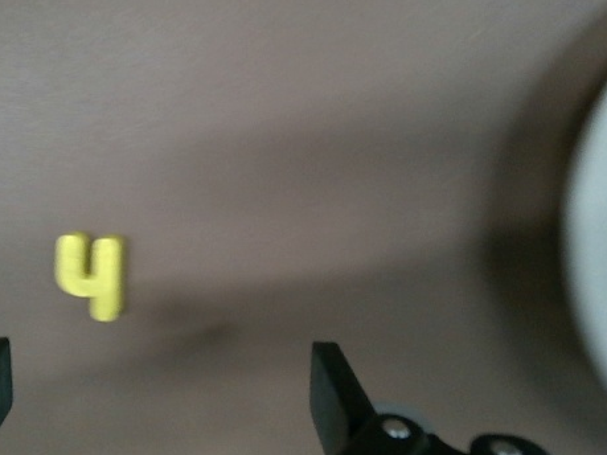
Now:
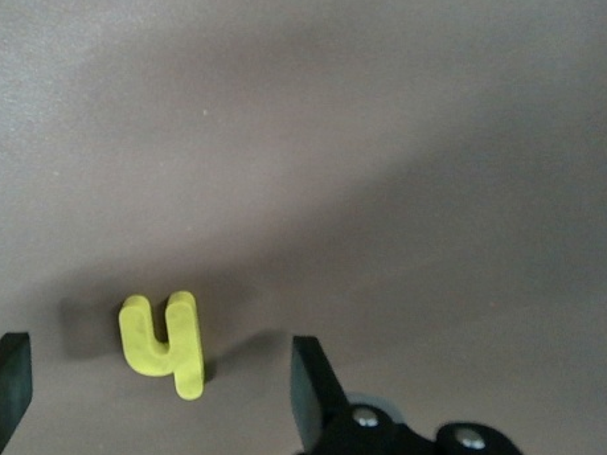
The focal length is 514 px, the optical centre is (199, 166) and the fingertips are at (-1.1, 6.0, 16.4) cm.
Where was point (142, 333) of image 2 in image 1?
[72, 258]
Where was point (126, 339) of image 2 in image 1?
[58, 260]
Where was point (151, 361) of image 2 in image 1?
[76, 283]
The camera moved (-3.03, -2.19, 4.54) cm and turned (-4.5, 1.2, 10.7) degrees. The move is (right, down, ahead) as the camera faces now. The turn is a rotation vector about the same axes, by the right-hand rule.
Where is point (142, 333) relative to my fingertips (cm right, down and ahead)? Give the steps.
Match in image 1: (72, 258)
Lens distortion: small
Corrected for the turn = (72, 258) rotated by (4.5, -1.2, -10.7) degrees = (78, 240)
Disparity in y = 240 − 333 = -93 px
Pixels from centre = 240 − 166 = 74 px
Depth = (focal length × move down − pixels from centre × move ahead) / disparity = (514 × (-2.19) − 74 × 4.54) / (-93) = (-1125.66 − 335.96) / (-93) = -1461.62 / (-93) = 15.7 cm
Right of the camera = (x − centre x) × depth / focal length = (142 − 199) × 15.7 / 514 = -1.7 cm
Down from the camera = (y − centre y) × depth / focal length = (333 − 166) × 15.7 / 514 = 5.1 cm
Offset = (right, down, depth) − fingertips = (-1.7, 5.1, 15.7) − (-1.1, 6.0, 16.4) = (-0.6, -0.9, -0.7) cm
If I closed now, would that point be between the fingertips? yes
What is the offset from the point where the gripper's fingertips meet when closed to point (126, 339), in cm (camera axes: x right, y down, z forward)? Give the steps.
Match in image 1: (58, 260)
Lens distortion: small
Corrected for the turn = (58, 260) rotated by (4.5, -1.2, -10.7) degrees = (64, 245)
Disparity in y = 245 − 339 = -94 px
Pixels from centre = 245 − 166 = 79 px
Depth = (focal length × move down − pixels from centre × move ahead) / disparity = (514 × (-2.19) − 79 × 4.54) / (-94) = (-1125.66 − 358.66) / (-94) = -1484.32 / (-94) = 15.8 cm
Right of the camera = (x − centre x) × depth / focal length = (126 − 199) × 15.8 / 514 = -2.2 cm
Down from the camera = (y − centre y) × depth / focal length = (339 − 166) × 15.8 / 514 = 5.3 cm
Offset = (right, down, depth) − fingertips = (-2.2, 5.3, 15.8) − (-1.1, 6.0, 16.4) = (-1.1, -0.7, -0.6) cm
If I closed now, would that point be between the fingertips? yes
